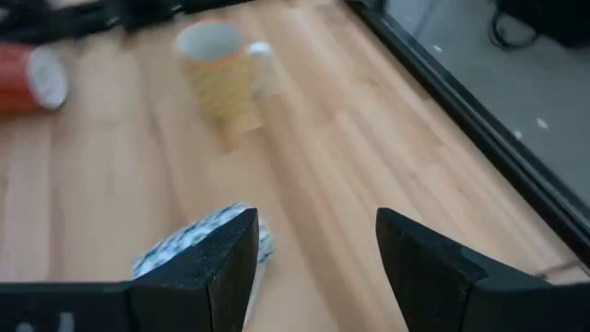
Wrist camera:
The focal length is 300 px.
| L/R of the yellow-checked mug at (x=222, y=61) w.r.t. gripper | left |
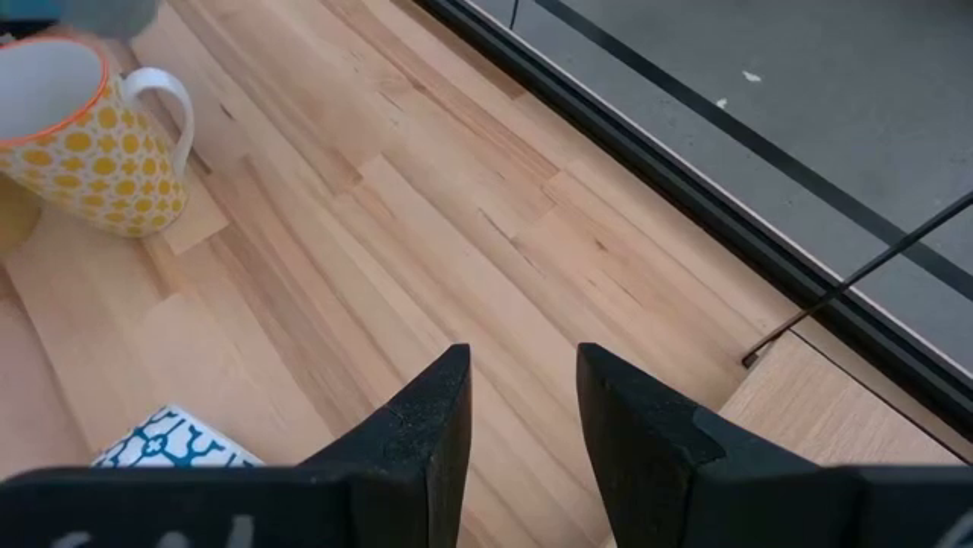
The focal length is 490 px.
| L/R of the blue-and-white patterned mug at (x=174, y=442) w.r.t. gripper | left |
